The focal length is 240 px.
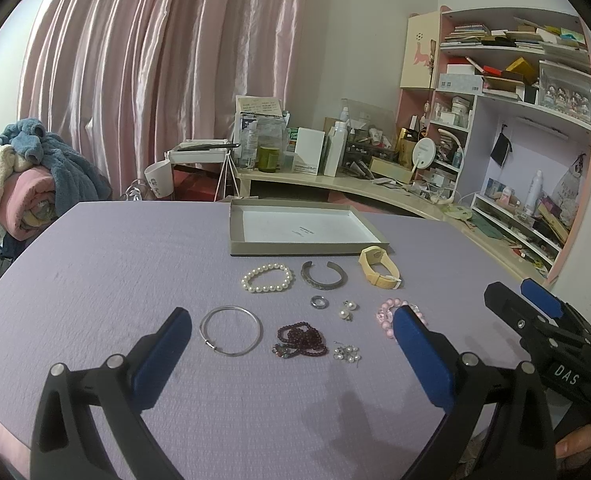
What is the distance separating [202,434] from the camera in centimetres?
14.3

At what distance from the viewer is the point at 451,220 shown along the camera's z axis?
2.622 feet

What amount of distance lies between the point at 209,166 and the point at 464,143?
1.156 metres

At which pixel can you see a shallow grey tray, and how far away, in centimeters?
[307, 248], 40.1 centimeters

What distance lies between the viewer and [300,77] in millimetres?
1029

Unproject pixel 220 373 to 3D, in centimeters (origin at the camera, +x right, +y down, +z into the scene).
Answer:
(-7.3, 13.0, 20.3)

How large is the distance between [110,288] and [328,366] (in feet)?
0.988

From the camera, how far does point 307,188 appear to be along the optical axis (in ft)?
3.350

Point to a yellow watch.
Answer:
[379, 267]

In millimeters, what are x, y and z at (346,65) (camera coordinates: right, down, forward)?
(276, -946, 1043)

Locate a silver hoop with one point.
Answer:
(230, 335)

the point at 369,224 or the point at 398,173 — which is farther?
the point at 398,173

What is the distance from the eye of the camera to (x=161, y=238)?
390 mm

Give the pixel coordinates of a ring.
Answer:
[319, 301]

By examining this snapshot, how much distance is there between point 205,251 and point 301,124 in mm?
1029

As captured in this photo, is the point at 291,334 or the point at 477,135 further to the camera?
the point at 477,135

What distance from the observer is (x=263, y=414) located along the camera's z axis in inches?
6.81

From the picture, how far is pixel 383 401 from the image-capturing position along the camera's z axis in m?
0.194

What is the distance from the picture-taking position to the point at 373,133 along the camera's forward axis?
3.852 ft

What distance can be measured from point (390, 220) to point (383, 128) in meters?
0.860

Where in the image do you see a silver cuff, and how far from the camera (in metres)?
(323,276), 0.369 metres

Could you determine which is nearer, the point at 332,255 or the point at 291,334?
the point at 291,334

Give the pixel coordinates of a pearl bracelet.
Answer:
(267, 278)
